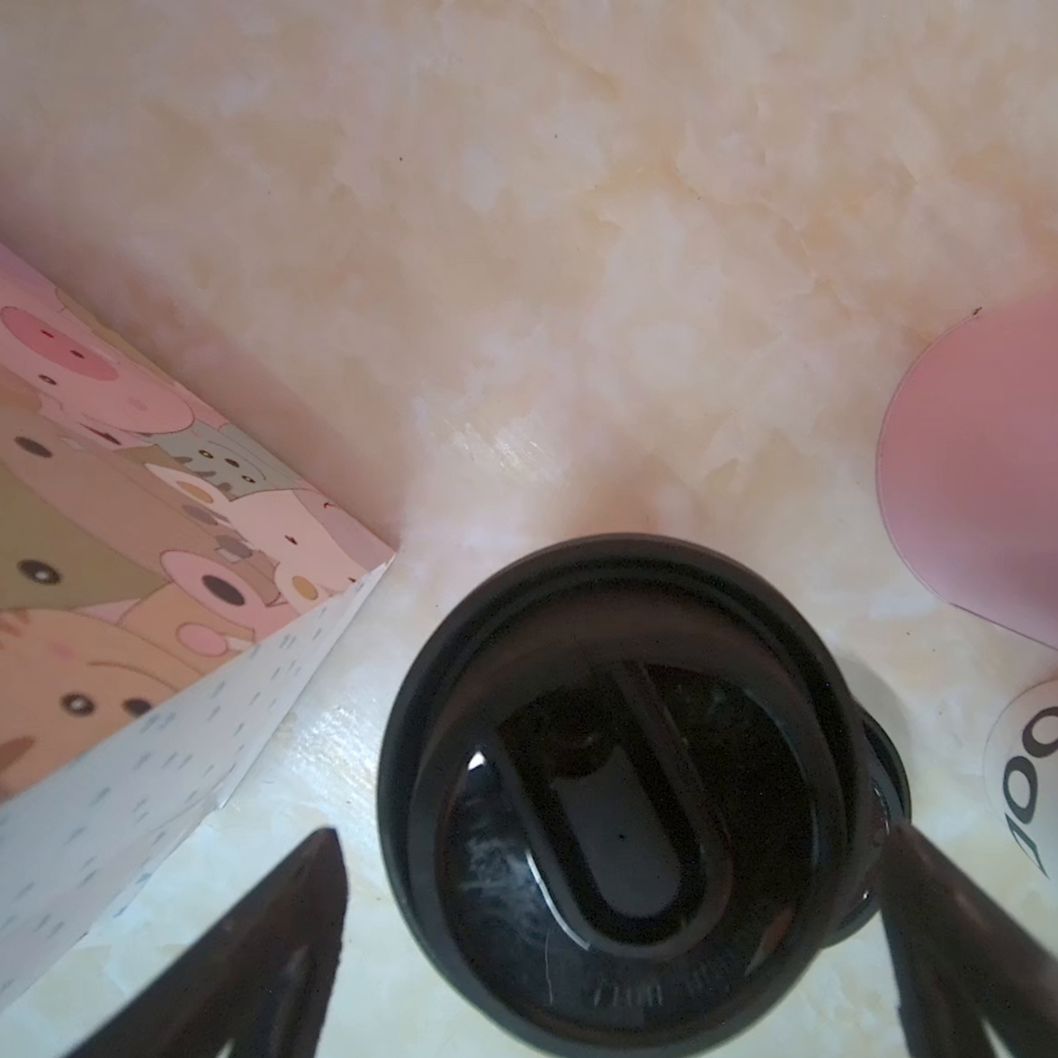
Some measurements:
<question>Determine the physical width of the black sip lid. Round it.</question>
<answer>approximately 8 centimeters</answer>
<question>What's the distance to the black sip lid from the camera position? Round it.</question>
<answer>approximately 9 centimeters</answer>
